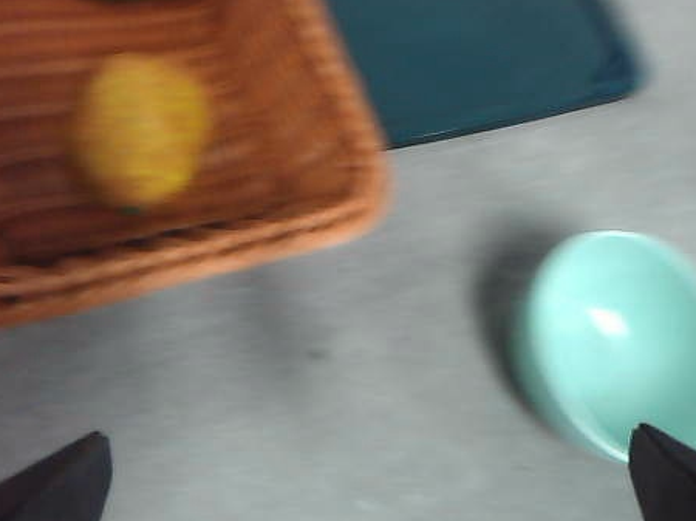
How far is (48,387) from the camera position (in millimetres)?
298

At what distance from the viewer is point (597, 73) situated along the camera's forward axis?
18.69 inches

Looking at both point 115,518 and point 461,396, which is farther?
point 461,396

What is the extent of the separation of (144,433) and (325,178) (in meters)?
0.14

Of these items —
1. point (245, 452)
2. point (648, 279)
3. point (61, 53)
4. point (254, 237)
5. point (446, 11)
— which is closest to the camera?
point (254, 237)

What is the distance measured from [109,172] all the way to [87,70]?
0.07 metres

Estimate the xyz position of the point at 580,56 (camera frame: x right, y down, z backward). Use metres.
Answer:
(0.157, -0.138, -0.475)

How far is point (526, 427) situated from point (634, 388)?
0.07 metres

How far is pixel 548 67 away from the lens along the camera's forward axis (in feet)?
1.51

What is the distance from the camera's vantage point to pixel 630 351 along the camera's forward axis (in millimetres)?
395

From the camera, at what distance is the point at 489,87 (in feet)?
1.43

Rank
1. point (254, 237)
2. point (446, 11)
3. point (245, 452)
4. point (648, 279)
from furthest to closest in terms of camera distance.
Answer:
1. point (446, 11)
2. point (648, 279)
3. point (245, 452)
4. point (254, 237)

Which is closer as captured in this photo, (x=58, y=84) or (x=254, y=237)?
(x=254, y=237)

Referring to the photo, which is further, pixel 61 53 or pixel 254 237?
pixel 61 53

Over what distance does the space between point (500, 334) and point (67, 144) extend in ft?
0.78

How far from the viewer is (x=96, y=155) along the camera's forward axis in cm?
30.3

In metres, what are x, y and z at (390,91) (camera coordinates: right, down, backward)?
(0.025, -0.098, -0.409)

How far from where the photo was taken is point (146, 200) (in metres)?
0.30

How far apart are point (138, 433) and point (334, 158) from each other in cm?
14.8

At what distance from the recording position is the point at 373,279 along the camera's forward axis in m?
0.37

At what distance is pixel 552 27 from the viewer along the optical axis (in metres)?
0.48

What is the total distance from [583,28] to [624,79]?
45mm

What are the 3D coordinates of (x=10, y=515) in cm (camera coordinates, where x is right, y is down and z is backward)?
(-4.5, 3.4, -9.4)
